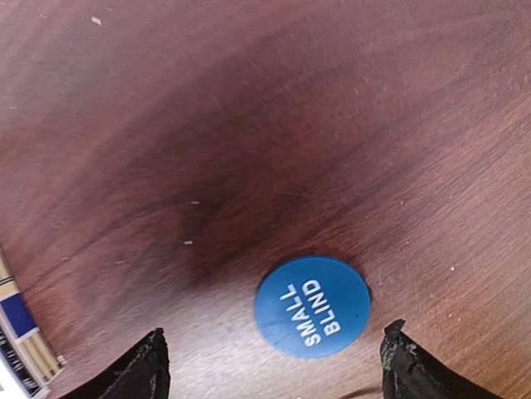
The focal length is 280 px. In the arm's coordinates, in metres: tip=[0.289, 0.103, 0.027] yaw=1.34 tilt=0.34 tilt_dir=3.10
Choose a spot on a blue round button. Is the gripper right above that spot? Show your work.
Blue round button: pixel (312, 305)
Spot straight below the gripper: (277, 325)
Offset right in the picture ≈ 0.014 m
Offset up in the picture ≈ 0.010 m
Picture right, in the arm's axes = (cos(yaw), sin(yaw)) = (cos(1.34), sin(1.34)) = (0.229, 0.973)
Picture up, in the arm's axes = (-sin(yaw), cos(yaw)) = (-0.973, 0.229)
Move = offset right * picture right + offset up * picture up = 0.014 * (0.229, 0.973) + 0.010 * (-0.973, 0.229) = (-0.007, 0.016) m
Goal = tip + move = (0.289, 0.103) + (-0.007, 0.016) = (0.282, 0.119) m
Length of the move = sqrt((-0.007)^2 + 0.016^2) = 0.017 m
Lined up (within 0.02 m)? 0.017 < 0.02, so yes
